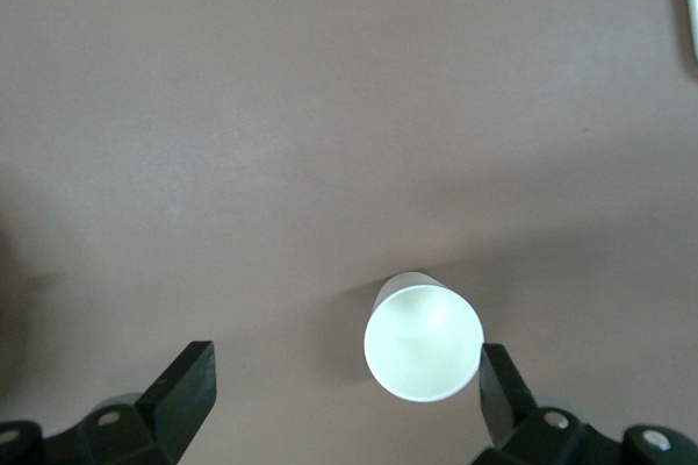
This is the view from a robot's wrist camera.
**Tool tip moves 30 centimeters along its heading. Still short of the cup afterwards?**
no

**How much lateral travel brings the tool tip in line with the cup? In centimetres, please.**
right by 5.0 centimeters

